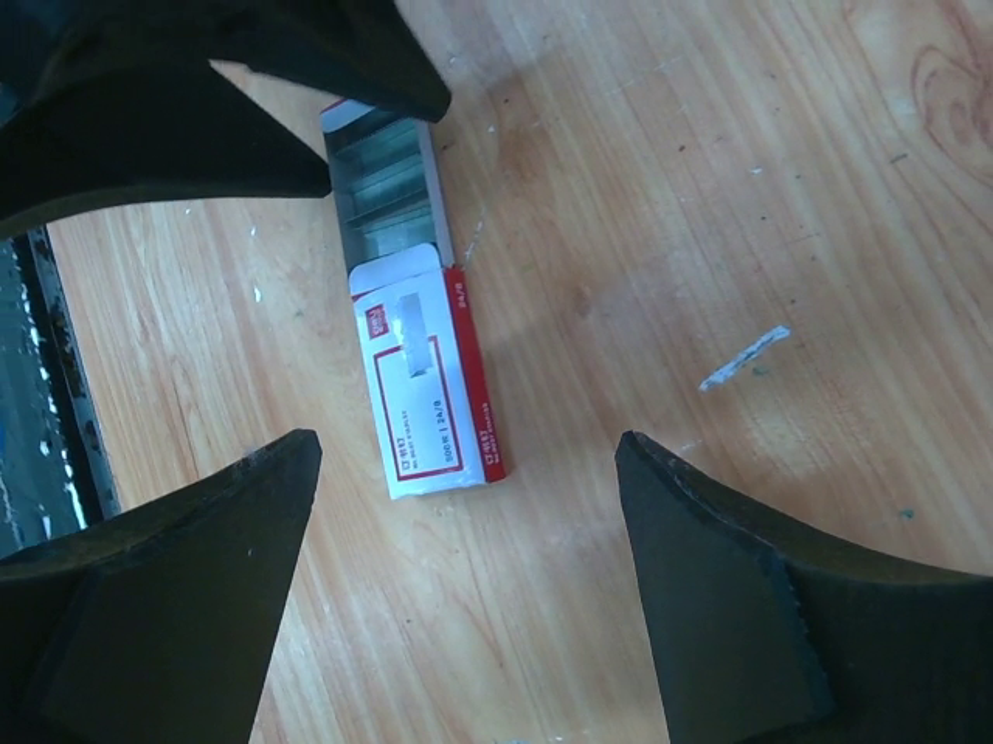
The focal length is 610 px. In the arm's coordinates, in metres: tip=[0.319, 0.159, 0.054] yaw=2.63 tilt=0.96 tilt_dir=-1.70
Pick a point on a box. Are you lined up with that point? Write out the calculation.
Box: pixel (422, 357)
Spot straight below the gripper: (536, 431)
Gap right in the image ≈ -0.034 m
Gap up in the image ≈ 0.022 m
Image right, in the arm's axes = (cos(yaw), sin(yaw)) = (cos(2.63), sin(2.63)) = (-0.872, 0.490)
Image up, in the arm's axes = (-sin(yaw), cos(yaw)) = (-0.490, -0.872)
Move = gap right × image right + gap up × image up = -0.034 × (-0.872, 0.490) + 0.022 × (-0.490, -0.872) = (0.019, -0.036) m
Target = tip + move = (0.319, 0.159) + (0.019, -0.036) = (0.338, 0.123) m
Distance to move = √(0.019² + (-0.036)²) = 0.041 m
Lined up (within 0.02 m)? 0.041 ≥ 0.02, so no
